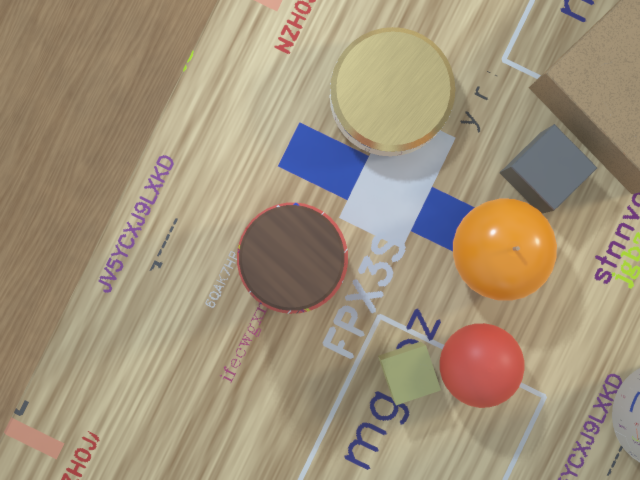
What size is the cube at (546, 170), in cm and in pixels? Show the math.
Actual size ≈ 5.0 cm
Endpoints: (522, 195), (573, 144)
Apparent size = √((573 − 522)² + (195 − 144)²) = 72 px
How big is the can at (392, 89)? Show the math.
Actual size ≈ 8.6 cm
Endpoints: (392, 27), (392, 155)
Apparent size = 155 − 27 = 128 px
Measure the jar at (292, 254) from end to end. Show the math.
Actual size ≈ 6.6 cm
Endpoints: (292, 202), (292, 313)
Apparent size = 313 − 202 = 111 px
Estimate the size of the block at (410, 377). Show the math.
Actual size ≈ 3.5 cm
Endpoints: (401, 348), (417, 397)
Apparent size = √((417 − 401)² + (397 − 348)²) = 52 px
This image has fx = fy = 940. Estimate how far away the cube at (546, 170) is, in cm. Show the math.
Depth = focal length × actual size ÷ apparent size = 940 × 5.0 ÷ 72 = 65.3 cm
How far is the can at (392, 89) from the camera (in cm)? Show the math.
Depth = focal length × actual size ÷ apparent size = 940 × 8.6 ÷ 128 = 63.2 cm
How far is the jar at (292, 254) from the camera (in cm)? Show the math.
Depth = focal length × actual size ÷ apparent size = 940 × 6.6 ÷ 111 = 55.9 cm
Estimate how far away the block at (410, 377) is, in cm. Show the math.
Depth = focal length × actual size ÷ apparent size = 940 × 3.5 ÷ 52 = 63.3 cm
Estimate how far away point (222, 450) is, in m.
0.662
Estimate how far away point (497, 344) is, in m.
0.614
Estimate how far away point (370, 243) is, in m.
0.666
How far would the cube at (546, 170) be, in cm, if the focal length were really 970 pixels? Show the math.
Depth = focal length × actual size ÷ apparent size = 970 × 5.0 ÷ 72 = 67.4 cm
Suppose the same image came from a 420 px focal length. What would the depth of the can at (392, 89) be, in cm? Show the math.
Depth = focal length × actual size ÷ apparent size = 420 × 8.6 ÷ 128 = 28.2 cm
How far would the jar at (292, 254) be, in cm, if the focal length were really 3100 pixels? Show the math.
Depth = focal length × actual size ÷ apparent size = 3100 × 6.6 ÷ 111 = 184.3 cm
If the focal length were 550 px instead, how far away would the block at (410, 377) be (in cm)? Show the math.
Depth = focal length × actual size ÷ apparent size = 550 × 3.5 ÷ 52 = 37.0 cm
